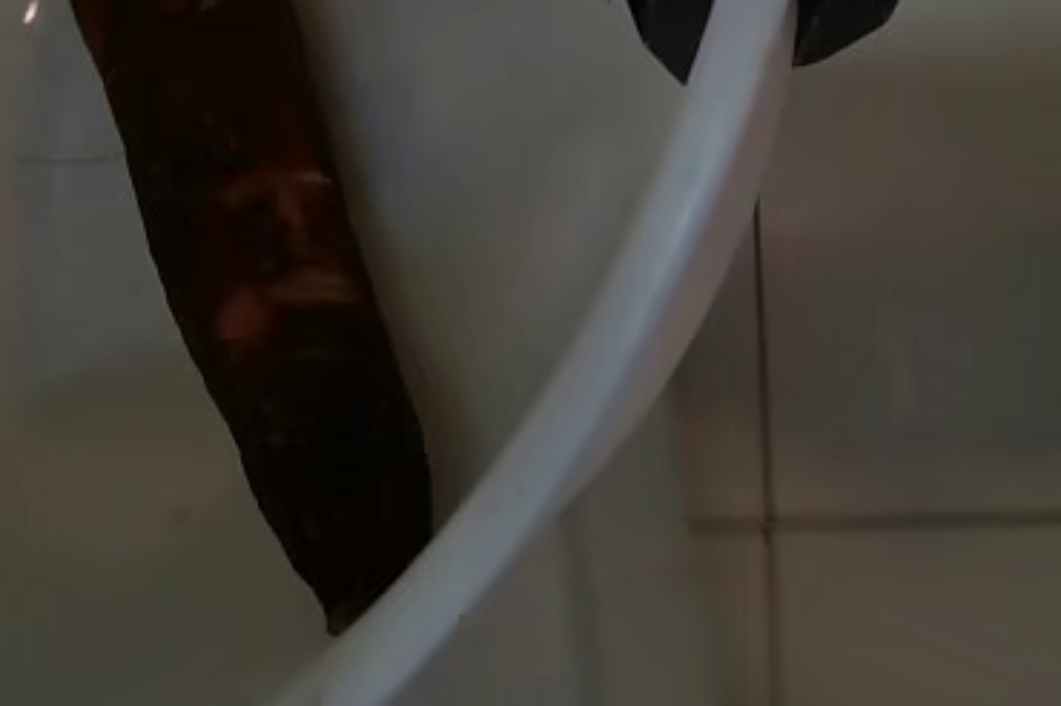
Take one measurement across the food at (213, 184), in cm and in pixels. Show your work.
Real size ≈ 2.2 cm
Edges: (141, 206), (330, 149)
Size in pixels = √((330 - 141)² + (206 - 149)²) = 197 px
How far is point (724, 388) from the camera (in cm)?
62.4
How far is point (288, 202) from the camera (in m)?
0.13
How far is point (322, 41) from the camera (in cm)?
14.8
